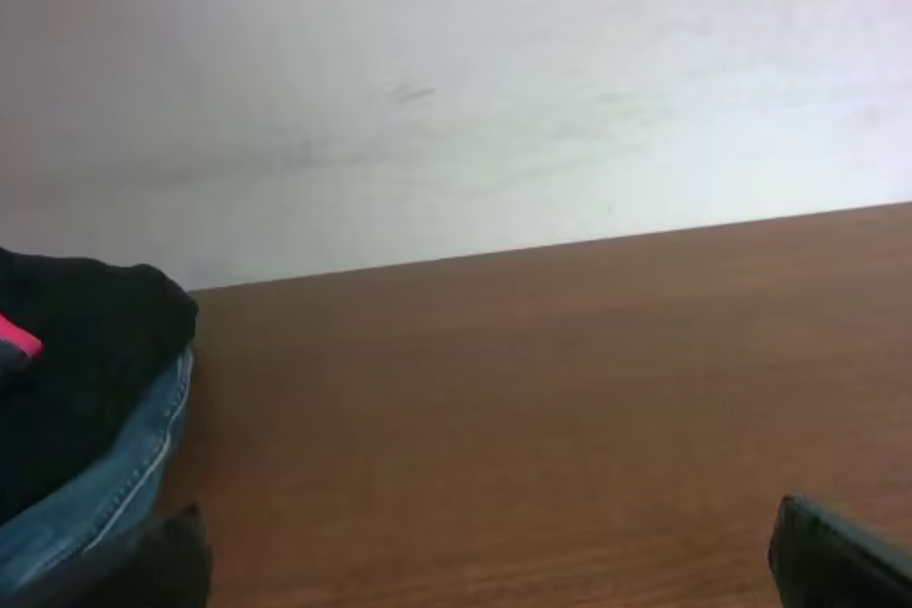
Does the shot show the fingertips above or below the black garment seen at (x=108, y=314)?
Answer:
below
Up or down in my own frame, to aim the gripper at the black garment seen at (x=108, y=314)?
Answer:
down
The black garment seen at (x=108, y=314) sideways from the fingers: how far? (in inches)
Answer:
left: 9.4in
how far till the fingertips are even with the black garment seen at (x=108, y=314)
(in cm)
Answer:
25.2cm
